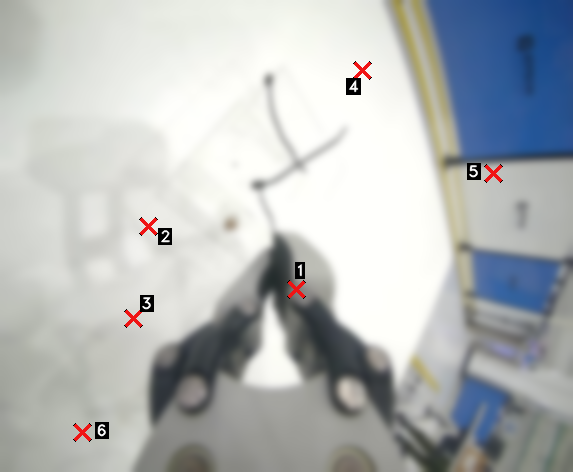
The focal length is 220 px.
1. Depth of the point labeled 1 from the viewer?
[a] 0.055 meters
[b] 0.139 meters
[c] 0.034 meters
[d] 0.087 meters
[d] 0.087 meters
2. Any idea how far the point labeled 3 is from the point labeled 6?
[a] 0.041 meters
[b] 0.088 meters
[b] 0.088 meters
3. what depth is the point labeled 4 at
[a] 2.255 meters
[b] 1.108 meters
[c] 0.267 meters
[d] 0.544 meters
[c] 0.267 meters
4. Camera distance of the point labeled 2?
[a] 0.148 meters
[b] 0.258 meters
[a] 0.148 meters
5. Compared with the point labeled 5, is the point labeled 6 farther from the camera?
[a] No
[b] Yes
[a] No
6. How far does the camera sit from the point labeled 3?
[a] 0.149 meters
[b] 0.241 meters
[a] 0.149 meters
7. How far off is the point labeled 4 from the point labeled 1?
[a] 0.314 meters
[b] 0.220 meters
[a] 0.314 meters
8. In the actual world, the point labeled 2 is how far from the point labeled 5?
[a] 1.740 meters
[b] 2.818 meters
[b] 2.818 meters
